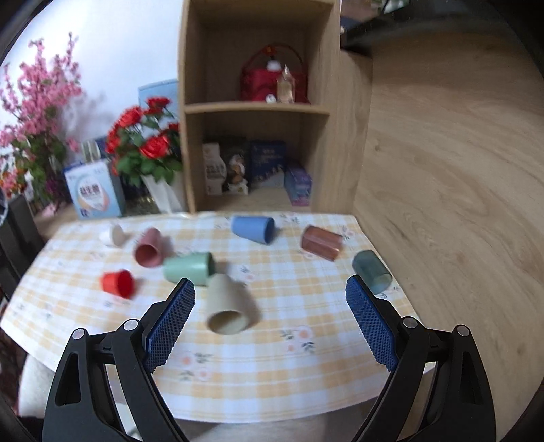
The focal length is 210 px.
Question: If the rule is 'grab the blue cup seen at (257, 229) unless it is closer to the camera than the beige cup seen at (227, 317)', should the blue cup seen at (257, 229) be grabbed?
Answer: Yes.

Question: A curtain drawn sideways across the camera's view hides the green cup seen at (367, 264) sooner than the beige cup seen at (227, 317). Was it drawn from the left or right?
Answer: Right.

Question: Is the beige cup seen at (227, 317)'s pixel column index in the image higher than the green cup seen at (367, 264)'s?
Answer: No.

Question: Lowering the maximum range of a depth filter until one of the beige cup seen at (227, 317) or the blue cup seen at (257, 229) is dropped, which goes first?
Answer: The blue cup.

